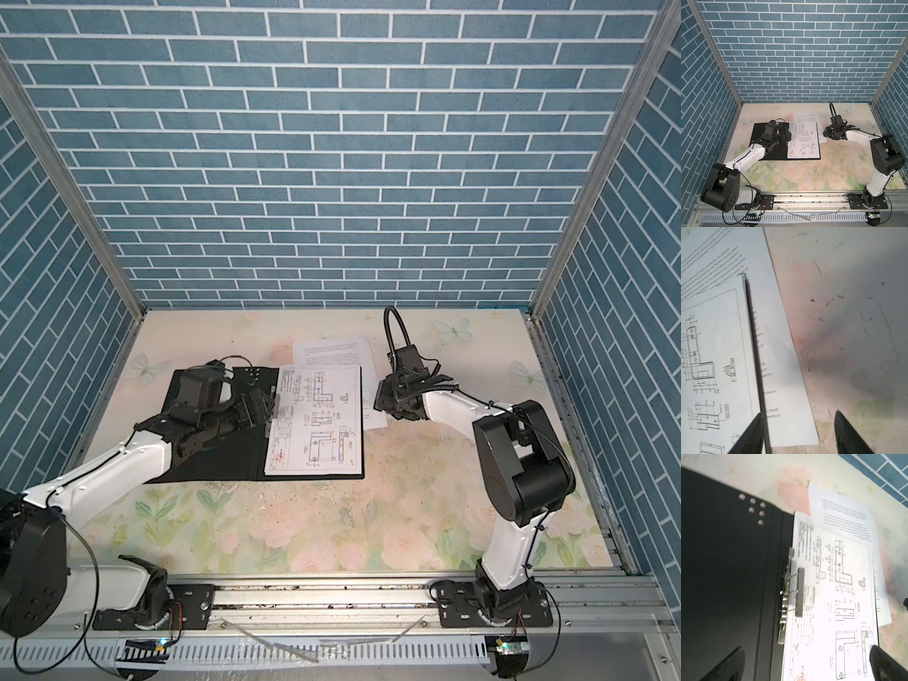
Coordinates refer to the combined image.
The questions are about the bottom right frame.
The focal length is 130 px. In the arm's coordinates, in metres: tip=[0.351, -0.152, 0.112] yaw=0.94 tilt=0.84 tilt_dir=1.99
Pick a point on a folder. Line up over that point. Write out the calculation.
Folder: at (688, 552)
Where the gripper would land: (771, 631)
Error right in the picture ≈ -0.101 m
Error up in the picture ≈ 0.089 m
Picture right, in the arm's axes = (cos(yaw), sin(yaw)) = (cos(0.94), sin(0.94)) = (0.590, 0.808)
Picture up, in the arm's axes = (-sin(yaw), cos(yaw)) = (-0.808, 0.590)
Move = error right × picture right + error up × picture up = -0.101 × (0.590, 0.808) + 0.089 × (-0.808, 0.590) = (-0.132, -0.029) m
Goal = tip + move = (0.351, -0.152) + (-0.132, -0.029) = (0.219, -0.181) m
Distance to move = √((-0.132)² + (-0.029)²) = 0.135 m
Lined up already (within 0.02 m)? 0.135 ≥ 0.02, so no
